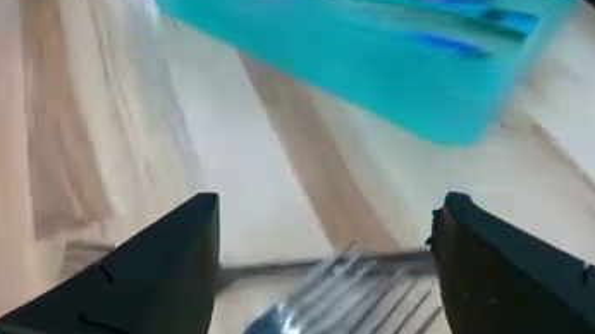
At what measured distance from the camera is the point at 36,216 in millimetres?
279

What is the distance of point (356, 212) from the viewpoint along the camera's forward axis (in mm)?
274

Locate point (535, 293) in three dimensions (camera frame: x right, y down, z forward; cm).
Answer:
(2.9, 1.5, 7.1)

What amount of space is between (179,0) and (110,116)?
9.1 centimetres

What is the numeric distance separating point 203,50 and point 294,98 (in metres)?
0.075

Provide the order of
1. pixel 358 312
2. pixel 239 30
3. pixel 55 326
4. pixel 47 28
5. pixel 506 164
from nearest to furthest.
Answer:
1. pixel 55 326
2. pixel 358 312
3. pixel 506 164
4. pixel 239 30
5. pixel 47 28

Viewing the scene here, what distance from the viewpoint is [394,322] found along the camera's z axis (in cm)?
23.9

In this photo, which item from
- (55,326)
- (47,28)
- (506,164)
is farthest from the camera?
(47,28)

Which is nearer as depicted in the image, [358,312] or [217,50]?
[358,312]

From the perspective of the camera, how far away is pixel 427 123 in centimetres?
28.8

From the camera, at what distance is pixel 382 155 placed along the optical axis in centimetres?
29.4

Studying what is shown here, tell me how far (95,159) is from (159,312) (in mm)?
248

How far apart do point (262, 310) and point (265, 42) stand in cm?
15.8

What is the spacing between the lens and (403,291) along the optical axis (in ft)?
0.812

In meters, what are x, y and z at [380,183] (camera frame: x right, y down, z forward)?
(0.041, 0.008, 0.284)

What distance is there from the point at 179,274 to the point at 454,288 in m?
0.045

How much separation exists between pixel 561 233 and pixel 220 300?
0.516ft

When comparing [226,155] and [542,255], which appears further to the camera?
[226,155]

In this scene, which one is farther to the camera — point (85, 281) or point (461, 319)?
point (461, 319)

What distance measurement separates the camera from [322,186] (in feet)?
0.932

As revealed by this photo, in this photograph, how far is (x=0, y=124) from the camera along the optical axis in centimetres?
32.0

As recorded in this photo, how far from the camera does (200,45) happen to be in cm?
35.7

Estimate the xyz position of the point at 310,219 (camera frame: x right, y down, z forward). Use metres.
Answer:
(0.006, 0.025, 0.272)
